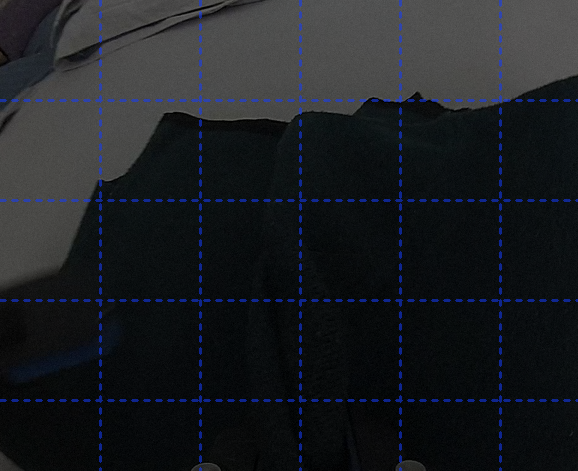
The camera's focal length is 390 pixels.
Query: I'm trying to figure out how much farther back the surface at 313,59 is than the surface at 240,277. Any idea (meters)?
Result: 0.167 m more distance.
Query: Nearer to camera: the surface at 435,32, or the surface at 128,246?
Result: The surface at 128,246 sits closer.
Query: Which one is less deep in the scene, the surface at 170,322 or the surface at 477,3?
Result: That would be the surface at 170,322.
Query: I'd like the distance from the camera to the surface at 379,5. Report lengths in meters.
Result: About 0.457 m.
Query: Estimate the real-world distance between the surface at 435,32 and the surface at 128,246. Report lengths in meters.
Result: The distance is about 0.381 m.
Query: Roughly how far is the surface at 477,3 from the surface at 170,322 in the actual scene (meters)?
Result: 0.522 m or so.
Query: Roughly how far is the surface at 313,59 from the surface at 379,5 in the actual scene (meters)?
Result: The distance is about 0.163 m.
